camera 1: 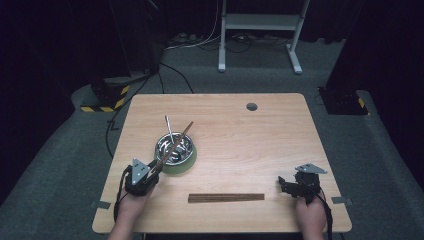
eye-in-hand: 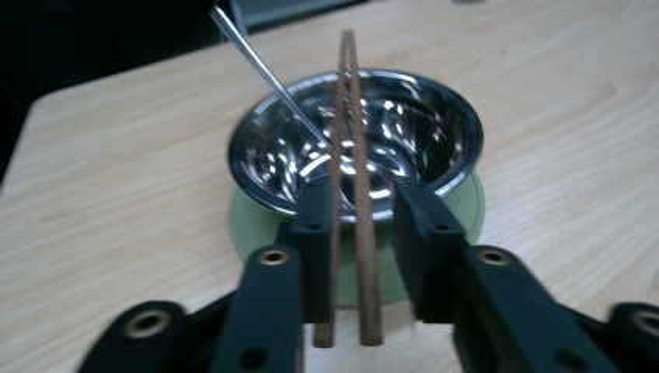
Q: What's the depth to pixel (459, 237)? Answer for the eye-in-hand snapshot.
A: 7.5 cm
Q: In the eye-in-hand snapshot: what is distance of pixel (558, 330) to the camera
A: 5.3 cm
